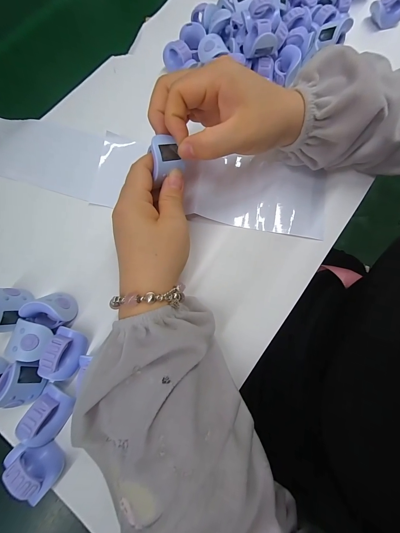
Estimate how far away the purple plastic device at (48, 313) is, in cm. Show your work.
Endpoints: (19, 317), (75, 299)
Actual size ≈ 5.3 cm
Size in the image = sqrt((75 - 19)^2 + (317 - 299)^2) = 59 px
Focal length ≈ 240 px
Distance from the camera = focal length * actual size / size in the image = 240 * 5.3 / 59 = 21.6 cm
